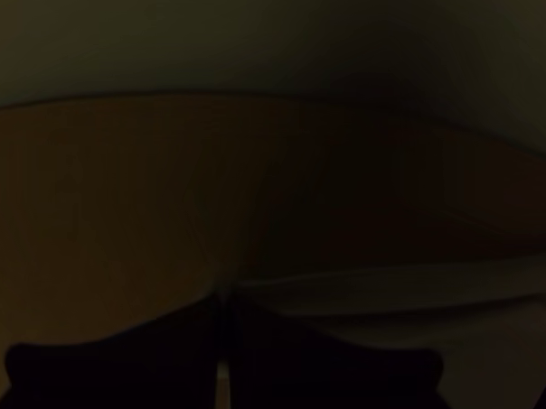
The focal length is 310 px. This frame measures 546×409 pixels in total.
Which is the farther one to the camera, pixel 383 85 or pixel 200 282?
pixel 383 85

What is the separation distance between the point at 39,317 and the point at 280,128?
20.2 cm

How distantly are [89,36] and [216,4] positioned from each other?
100 millimetres

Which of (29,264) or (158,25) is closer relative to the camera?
(29,264)

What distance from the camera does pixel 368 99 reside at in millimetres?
273

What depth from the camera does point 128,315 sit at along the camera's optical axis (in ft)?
0.487

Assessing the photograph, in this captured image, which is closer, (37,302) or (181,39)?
(37,302)

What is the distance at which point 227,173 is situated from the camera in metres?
0.195

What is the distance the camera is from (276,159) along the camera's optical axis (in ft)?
0.676

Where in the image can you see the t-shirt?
[389, 289]

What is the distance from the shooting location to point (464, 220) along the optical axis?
21.6 centimetres

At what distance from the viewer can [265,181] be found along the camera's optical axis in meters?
0.197

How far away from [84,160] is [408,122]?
10.14 inches

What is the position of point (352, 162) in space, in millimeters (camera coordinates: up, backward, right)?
(30, -217, 57)

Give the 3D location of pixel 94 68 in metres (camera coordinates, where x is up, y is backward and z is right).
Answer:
(0.115, -0.207, -0.140)

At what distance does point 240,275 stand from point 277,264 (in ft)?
0.072

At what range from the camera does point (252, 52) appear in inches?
8.85

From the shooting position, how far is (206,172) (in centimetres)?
19.3
